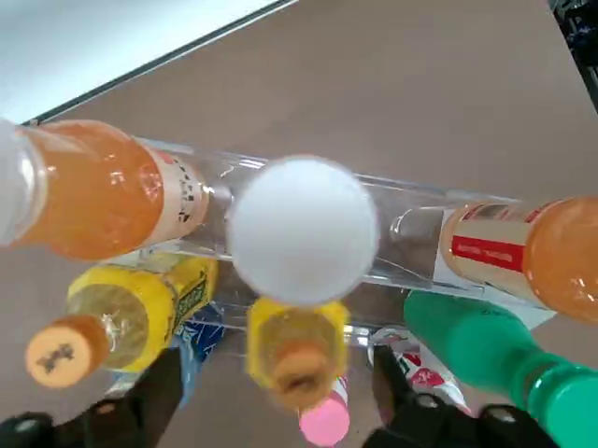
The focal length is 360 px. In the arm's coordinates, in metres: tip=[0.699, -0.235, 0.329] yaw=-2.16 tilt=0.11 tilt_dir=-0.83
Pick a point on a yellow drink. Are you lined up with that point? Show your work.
Yellow drink: at (297, 350)
Where the gripper would land: (280, 352)
Error right in the picture ~ 0.007 m
Error up in the picture ~ 0.007 m
Picture right, in the arm's axes = (cos(yaw), sin(yaw)) = (cos(-2.16), sin(-2.16)) = (-0.556, -0.831)
Picture up, in the arm's axes = (-sin(yaw), cos(yaw)) = (0.831, -0.556)
Move = error right * picture right + error up * picture up = 0.007 * (-0.556, -0.831) + 0.007 * (0.831, -0.556) = (0.002, -0.010) m
Target = tip + move = (0.699, -0.235) + (0.002, -0.010) = (0.701, -0.245) m
Length of the move = sqrt(0.002**2 + (-0.010)**2) = 0.010 m
Lined up (within 0.02 m)? 0.010 < 0.02, so yes
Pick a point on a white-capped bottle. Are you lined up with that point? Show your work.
White-capped bottle: at (304, 229)
Where the gripper would land: (280, 352)
Error right in the picture ~ 0.009 m
Error up in the picture ~ 0.054 m
Picture right, in the arm's axes = (cos(yaw), sin(yaw)) = (cos(-2.16), sin(-2.16)) = (-0.556, -0.831)
Picture up, in the arm's axes = (-sin(yaw), cos(yaw)) = (0.831, -0.556)
Move = error right * picture right + error up * picture up = 0.009 * (-0.556, -0.831) + 0.054 * (0.831, -0.556) = (0.040, -0.038) m
Target = tip + move = (0.699, -0.235) + (0.040, -0.038) = (0.739, -0.273) m
Length of the move = sqrt(0.040**2 + (-0.038)**2) = 0.055 m
Lined up (within 0.02 m)? 0.055 >= 0.02, so no
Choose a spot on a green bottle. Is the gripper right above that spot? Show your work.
Green bottle: at (486, 359)
Where the gripper would land: (280, 352)
Error right in the picture ~ 0.136 m
Error up in the picture ~ -0.040 m
Picture right, in the arm's axes = (cos(yaw), sin(yaw)) = (cos(-2.16), sin(-2.16)) = (-0.556, -0.831)
Picture up, in the arm's axes = (-sin(yaw), cos(yaw)) = (0.831, -0.556)
Move = error right * picture right + error up * picture up = 0.136 * (-0.556, -0.831) + (-0.040) * (0.831, -0.556) = (-0.109, -0.091) m
Target = tip + move = (0.699, -0.235) + (-0.109, -0.091) = (0.590, -0.326) m
Length of the move = sqrt((-0.109)**2 + (-0.091)**2) = 0.142 m
Lined up (within 0.02 m)? 0.142 >= 0.02, so no
